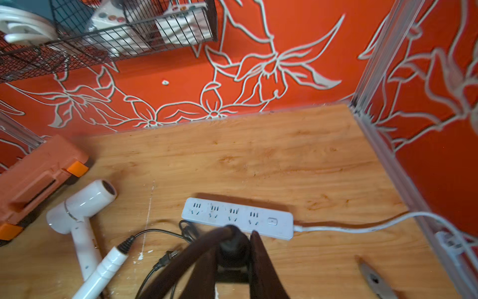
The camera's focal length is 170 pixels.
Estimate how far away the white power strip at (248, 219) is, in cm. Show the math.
True size ~ 23.1 cm
Opposite edges: (183, 208), (293, 227)
Size in pixels = sqrt((293 - 183)**2 + (227 - 208)**2) = 112 px
Depth = focal length * true size / size in pixels = 170 * 23.1 / 112 = 35.1 cm
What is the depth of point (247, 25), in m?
0.415
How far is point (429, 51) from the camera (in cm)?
31.6
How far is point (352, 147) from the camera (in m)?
0.423
